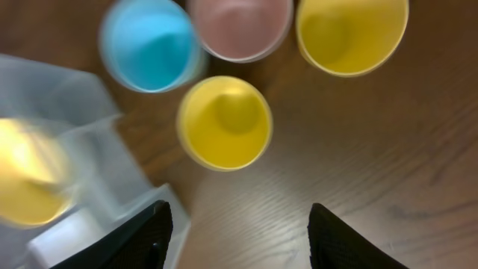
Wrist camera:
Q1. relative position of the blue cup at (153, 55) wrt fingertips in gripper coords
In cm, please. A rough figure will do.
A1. left by 8 cm; up by 4 cm; forward by 17 cm

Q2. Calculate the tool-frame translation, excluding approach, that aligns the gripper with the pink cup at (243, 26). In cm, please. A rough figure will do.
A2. right by 1 cm; up by 7 cm

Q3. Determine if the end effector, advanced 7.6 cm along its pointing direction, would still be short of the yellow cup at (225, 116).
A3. yes

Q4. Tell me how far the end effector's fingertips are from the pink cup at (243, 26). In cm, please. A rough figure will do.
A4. around 22 cm

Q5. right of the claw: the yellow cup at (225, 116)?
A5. no

